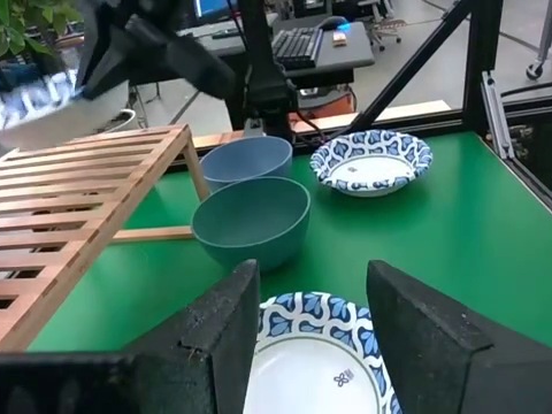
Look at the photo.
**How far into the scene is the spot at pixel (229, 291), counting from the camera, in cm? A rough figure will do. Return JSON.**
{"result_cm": 8}

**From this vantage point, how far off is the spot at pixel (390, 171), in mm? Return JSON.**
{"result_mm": 588}

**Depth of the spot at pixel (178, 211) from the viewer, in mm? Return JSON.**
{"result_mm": 620}

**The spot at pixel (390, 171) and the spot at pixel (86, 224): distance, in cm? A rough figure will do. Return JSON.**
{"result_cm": 45}

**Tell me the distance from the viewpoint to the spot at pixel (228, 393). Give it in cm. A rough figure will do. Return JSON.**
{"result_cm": 7}

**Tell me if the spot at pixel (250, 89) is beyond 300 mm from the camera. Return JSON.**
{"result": true}

